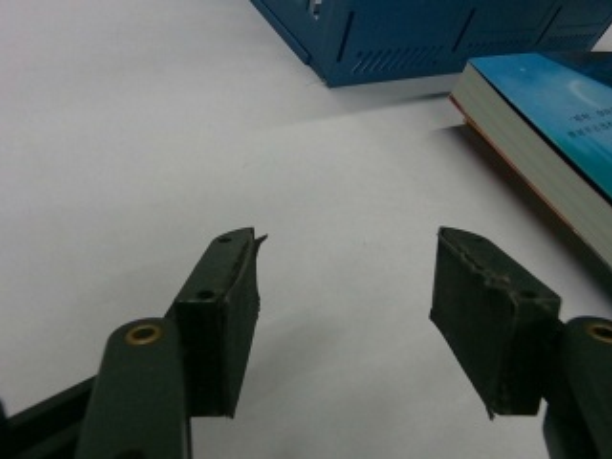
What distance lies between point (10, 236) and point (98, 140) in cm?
5.1

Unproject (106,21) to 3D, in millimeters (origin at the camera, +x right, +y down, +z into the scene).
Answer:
(-106, -110, 220)

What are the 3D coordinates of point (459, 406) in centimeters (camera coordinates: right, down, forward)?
(4.8, 5.5, 12.8)

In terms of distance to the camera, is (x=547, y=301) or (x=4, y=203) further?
(x=4, y=203)

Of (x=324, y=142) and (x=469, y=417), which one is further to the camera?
(x=324, y=142)

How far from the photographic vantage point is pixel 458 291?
8.7 cm

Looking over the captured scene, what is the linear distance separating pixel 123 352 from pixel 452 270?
0.217 ft

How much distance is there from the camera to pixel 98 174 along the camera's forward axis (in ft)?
0.508

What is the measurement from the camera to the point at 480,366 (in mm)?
78

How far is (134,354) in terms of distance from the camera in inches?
2.47

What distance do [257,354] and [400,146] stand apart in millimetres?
128

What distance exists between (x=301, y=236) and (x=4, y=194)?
0.103m

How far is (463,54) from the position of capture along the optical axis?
25.2cm

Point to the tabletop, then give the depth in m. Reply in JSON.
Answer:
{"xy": [52, 144], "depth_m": 0.160}

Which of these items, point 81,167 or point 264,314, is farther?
point 81,167

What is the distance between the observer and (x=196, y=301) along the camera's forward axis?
7.0 cm

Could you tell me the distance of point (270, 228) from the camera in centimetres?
15.6

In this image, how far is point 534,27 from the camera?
0.264 m
